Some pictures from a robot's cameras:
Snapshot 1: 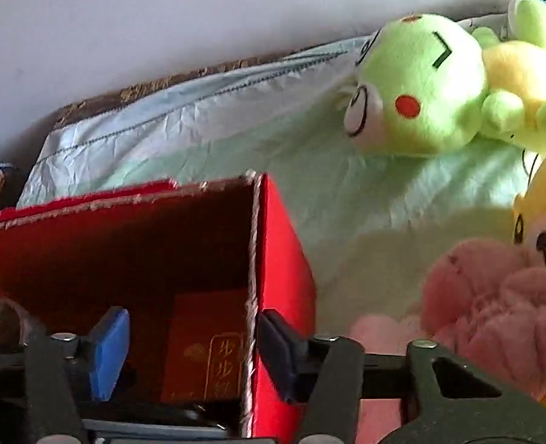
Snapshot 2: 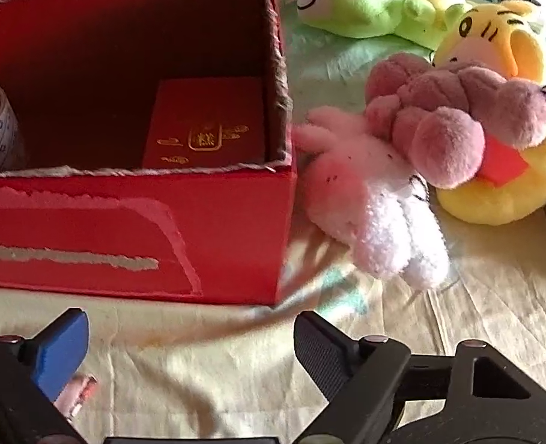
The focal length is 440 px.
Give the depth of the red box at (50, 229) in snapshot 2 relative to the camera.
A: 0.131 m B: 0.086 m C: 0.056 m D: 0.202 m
D
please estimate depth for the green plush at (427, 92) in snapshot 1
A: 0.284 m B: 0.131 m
A
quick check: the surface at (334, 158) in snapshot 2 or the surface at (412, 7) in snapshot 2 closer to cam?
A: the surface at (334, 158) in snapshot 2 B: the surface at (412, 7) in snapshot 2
A
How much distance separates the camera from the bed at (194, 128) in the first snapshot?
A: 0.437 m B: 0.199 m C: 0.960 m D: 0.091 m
A
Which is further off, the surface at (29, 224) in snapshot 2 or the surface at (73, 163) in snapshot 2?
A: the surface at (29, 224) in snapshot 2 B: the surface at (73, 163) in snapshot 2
B
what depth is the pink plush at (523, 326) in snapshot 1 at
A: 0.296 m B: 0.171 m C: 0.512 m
B
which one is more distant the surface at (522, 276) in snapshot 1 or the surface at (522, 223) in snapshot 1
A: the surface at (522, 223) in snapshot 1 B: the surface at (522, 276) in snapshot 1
A
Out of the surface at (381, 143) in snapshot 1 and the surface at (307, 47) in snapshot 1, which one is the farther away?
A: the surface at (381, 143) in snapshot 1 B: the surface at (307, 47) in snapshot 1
B
